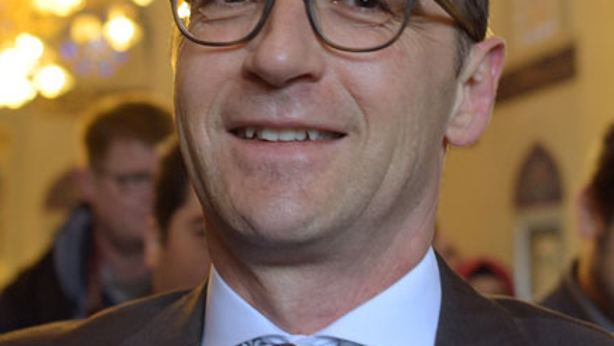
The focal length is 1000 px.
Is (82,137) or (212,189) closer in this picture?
(212,189)

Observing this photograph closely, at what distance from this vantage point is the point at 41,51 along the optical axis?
6.60m

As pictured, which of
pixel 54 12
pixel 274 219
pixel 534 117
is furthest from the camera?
pixel 534 117

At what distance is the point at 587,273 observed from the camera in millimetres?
1999

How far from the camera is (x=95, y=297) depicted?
2484 millimetres

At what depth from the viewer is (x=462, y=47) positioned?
3.67 feet

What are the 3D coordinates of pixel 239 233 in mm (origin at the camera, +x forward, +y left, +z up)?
(1007, 67, -60)

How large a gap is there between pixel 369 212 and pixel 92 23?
6328 millimetres

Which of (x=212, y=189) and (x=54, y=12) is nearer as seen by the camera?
(x=212, y=189)

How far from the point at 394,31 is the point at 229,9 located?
7.1 inches

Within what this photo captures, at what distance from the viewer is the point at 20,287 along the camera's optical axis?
2441 millimetres

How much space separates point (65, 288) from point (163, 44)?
9819 millimetres

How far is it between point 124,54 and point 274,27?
41.8 feet

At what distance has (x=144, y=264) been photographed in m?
2.49

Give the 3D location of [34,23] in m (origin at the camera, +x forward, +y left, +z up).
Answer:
(6.52, 1.76, 0.97)

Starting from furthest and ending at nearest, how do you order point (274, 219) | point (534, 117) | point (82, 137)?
point (534, 117)
point (82, 137)
point (274, 219)

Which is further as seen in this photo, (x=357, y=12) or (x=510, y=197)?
(x=510, y=197)

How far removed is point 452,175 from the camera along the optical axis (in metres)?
13.4

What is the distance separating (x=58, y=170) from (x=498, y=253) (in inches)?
243

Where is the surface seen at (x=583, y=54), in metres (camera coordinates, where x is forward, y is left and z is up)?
(9.79, -2.77, 1.18)

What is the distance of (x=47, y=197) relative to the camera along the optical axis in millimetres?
14154

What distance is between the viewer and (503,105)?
12.3 meters

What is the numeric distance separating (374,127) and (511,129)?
1126cm
